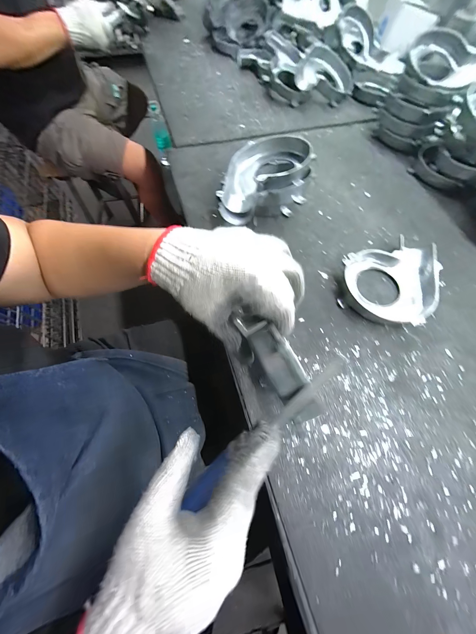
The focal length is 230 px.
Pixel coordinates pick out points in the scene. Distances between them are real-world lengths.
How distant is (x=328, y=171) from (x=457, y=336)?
0.443m

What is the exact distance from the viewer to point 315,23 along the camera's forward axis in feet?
2.190

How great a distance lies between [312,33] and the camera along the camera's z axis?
67.3 cm

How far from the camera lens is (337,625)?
235 millimetres

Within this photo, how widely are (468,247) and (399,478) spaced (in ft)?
1.528

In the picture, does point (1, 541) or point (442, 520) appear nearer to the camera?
point (1, 541)

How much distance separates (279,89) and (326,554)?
97.3 cm

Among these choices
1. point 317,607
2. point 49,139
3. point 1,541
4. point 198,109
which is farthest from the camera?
point 49,139

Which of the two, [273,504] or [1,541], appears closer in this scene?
[1,541]

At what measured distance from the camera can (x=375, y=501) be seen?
28.2cm

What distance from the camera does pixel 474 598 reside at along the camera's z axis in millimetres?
251

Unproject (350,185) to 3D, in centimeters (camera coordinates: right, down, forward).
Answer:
(26.1, -30.7, 52.9)

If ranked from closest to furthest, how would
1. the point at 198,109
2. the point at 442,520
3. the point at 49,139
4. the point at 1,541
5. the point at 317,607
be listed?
the point at 1,541 < the point at 317,607 < the point at 442,520 < the point at 198,109 < the point at 49,139

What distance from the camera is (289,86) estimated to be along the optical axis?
628 millimetres

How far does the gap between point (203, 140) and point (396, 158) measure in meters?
0.491

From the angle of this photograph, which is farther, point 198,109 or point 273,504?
point 198,109

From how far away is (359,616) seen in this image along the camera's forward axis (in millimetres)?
239

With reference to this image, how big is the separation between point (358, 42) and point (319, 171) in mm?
555

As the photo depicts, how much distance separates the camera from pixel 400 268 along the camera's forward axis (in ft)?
1.385

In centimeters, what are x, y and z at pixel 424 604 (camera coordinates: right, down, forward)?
(20.3, 31.4, 24.7)

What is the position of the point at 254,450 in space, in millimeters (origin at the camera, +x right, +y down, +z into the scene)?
(12, 97, 164)

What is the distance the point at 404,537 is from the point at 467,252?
50.4cm

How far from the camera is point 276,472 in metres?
0.291
